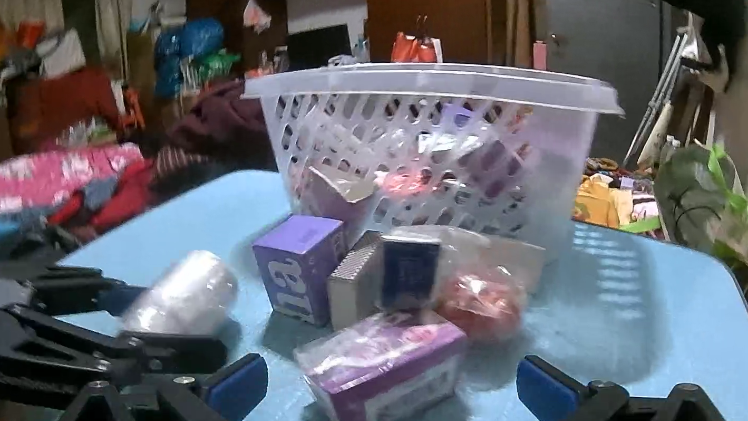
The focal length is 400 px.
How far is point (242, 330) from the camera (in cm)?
22.0
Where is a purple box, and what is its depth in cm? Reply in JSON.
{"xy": [297, 258], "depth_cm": 19.6}
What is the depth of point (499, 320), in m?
0.181
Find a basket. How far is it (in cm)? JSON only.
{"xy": [484, 149], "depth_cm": 21.8}
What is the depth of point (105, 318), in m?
0.225
